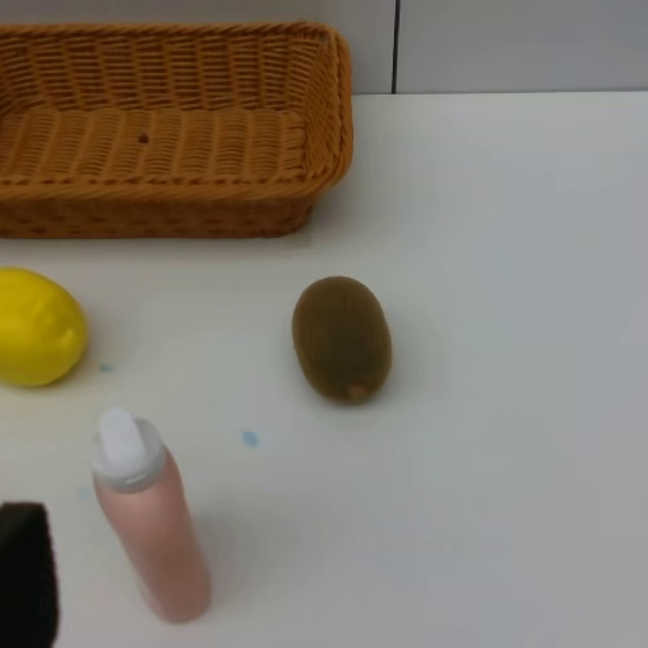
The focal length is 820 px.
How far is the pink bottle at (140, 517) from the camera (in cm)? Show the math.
True span ≈ 2.9 cm
Endpoints: (113, 527), (186, 503)
Span in the image = sqrt((186 - 113)^2 + (527 - 503)^2) = 77 px
Distance from the camera = focal length * true span / span in the image = 820 * 2.9 / 77 = 30.9 cm
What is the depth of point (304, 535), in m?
0.419
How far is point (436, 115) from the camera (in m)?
0.670
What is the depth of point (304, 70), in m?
0.640
